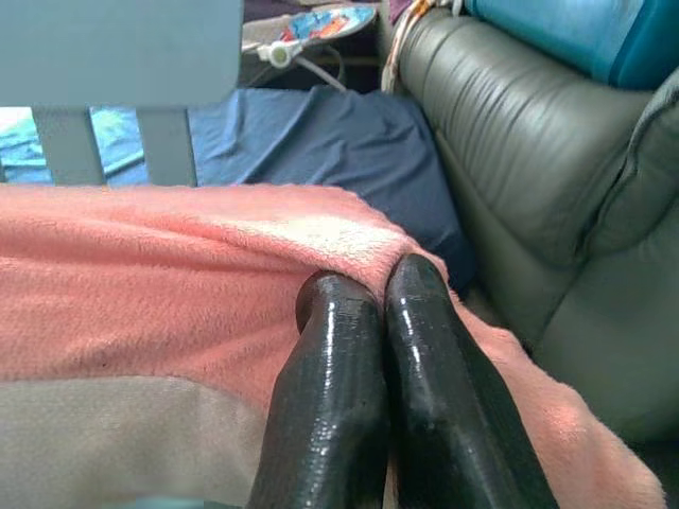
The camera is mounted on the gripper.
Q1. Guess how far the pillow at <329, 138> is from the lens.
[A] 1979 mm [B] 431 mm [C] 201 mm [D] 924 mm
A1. D

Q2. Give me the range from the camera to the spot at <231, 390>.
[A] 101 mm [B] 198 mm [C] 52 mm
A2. A

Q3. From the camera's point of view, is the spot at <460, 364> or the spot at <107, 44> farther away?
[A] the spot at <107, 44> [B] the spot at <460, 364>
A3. A

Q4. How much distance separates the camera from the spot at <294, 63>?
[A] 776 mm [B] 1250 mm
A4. B

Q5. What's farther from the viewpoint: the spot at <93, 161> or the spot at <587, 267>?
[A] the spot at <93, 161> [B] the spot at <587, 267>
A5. B

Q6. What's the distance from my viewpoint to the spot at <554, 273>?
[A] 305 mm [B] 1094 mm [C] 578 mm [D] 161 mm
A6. C

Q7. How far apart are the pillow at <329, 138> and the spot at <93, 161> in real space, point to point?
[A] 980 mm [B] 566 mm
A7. B

